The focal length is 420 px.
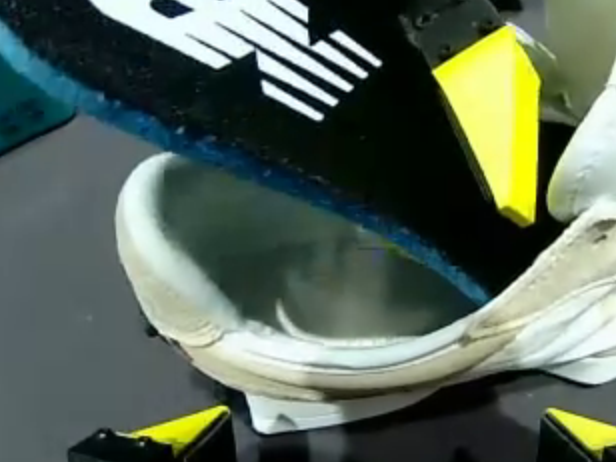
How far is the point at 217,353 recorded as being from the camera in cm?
10.3

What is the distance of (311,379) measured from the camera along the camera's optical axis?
10.3 cm

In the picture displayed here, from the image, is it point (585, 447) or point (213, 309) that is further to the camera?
point (213, 309)

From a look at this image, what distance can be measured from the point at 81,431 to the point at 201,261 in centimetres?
15.9

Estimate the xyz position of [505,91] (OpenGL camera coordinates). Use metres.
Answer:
(0.042, 0.032, -0.082)

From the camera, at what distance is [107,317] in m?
0.213

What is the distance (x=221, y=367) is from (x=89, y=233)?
0.600 feet

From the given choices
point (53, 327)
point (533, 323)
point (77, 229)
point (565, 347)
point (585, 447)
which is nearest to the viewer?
point (585, 447)

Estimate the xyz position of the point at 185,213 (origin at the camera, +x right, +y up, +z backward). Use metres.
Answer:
(-0.031, 0.005, -0.102)

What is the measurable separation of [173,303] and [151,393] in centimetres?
12.5

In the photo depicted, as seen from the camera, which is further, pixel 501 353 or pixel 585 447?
pixel 501 353

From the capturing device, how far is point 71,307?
22.1cm

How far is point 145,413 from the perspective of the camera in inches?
7.27

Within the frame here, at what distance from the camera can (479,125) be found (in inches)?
3.30

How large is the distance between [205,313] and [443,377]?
2.51 inches

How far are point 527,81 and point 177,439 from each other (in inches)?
4.42

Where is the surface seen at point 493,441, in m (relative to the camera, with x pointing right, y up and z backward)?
(0.076, -0.091, -0.153)

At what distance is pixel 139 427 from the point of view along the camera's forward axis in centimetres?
18.2

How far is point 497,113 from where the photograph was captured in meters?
0.082

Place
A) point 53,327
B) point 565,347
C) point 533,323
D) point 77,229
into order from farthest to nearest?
point 77,229
point 53,327
point 565,347
point 533,323

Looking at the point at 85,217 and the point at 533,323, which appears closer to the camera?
the point at 533,323

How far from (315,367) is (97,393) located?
0.156 m

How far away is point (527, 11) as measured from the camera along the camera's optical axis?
0.299m
